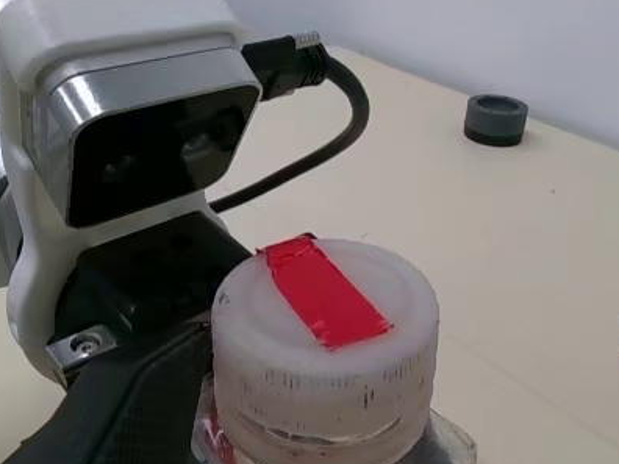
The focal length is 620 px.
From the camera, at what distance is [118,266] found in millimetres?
167

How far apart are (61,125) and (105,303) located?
0.06 meters

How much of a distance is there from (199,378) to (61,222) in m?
0.09

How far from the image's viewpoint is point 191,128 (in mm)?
136

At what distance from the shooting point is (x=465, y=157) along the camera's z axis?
0.63 meters

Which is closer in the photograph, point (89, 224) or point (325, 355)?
point (325, 355)

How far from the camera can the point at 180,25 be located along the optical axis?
128mm

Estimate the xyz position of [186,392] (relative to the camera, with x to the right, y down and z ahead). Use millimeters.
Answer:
(-18, 23, 89)

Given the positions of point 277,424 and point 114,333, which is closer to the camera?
point 277,424

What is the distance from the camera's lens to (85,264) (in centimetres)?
17.0

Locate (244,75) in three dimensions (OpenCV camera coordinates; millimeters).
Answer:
(-13, -32, 132)

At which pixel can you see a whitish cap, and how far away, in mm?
(321,396), 96 mm

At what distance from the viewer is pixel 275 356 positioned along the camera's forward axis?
9.8 centimetres

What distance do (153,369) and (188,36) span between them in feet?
0.25

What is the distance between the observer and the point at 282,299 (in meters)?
0.11

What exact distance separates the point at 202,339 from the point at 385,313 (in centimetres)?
3.2

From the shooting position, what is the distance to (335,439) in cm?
10.0

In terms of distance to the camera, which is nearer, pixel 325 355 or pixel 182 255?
pixel 325 355
